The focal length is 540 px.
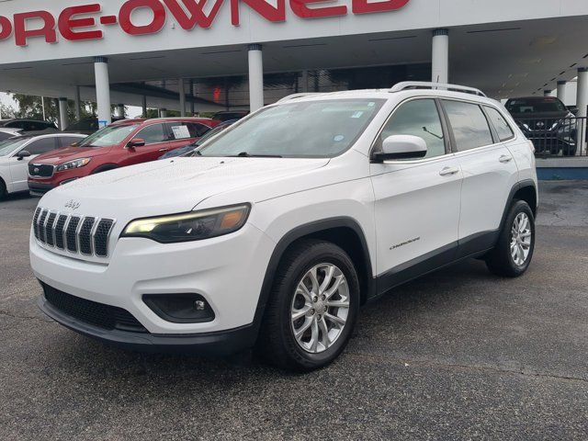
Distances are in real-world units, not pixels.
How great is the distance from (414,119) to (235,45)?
11935 millimetres

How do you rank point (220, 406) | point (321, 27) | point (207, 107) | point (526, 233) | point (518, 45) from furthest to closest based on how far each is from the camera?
1. point (207, 107)
2. point (518, 45)
3. point (321, 27)
4. point (526, 233)
5. point (220, 406)

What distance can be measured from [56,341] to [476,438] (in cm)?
276

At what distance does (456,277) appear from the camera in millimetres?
5203

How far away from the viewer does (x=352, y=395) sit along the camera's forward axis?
2.88 meters

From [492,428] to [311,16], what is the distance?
506 inches

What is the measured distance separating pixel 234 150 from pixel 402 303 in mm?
1833

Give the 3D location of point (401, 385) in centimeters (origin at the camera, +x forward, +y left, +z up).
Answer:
(299, -60, -92)

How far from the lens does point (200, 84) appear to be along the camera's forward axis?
82.1 ft

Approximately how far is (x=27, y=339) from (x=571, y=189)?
10951 mm

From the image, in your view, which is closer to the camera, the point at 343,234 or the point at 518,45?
the point at 343,234

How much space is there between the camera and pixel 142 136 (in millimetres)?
10578

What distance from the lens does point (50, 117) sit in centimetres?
5666

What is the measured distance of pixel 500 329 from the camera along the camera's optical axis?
3812 millimetres

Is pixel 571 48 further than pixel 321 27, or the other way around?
pixel 571 48

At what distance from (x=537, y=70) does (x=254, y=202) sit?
76.1 feet

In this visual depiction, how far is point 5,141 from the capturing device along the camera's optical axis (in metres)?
13.2

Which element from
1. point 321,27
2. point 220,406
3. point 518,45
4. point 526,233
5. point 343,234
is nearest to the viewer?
point 220,406

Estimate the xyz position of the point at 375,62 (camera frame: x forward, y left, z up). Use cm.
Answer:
(1998, -302, 585)

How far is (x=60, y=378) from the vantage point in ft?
10.3

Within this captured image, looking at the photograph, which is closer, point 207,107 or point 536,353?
point 536,353

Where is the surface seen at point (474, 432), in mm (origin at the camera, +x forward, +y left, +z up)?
(2531, -849, -996)

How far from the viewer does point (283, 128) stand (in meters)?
4.01
